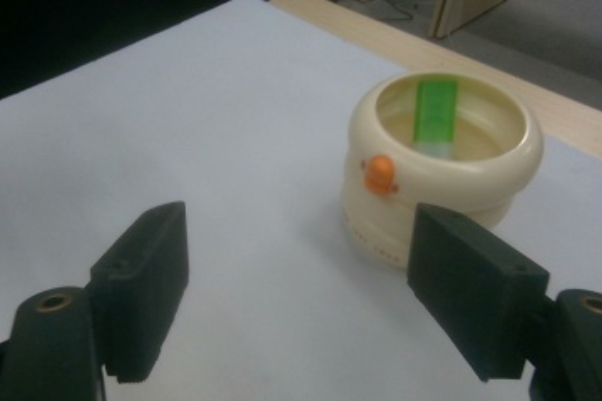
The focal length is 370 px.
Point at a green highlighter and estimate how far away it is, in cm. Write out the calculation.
Location: (433, 122)
Endpoints: (415, 116), (453, 119)
Size in pixels = sqrt((453 - 415)^2 + (119 - 116)^2) = 38 px
True size: about 2.4 cm
Distance from the camera = focal length * true size / size in pixels = 370 * 2.4 / 38 = 23.4 cm
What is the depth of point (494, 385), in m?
0.203
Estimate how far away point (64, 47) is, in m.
0.641
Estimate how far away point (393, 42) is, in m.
0.466
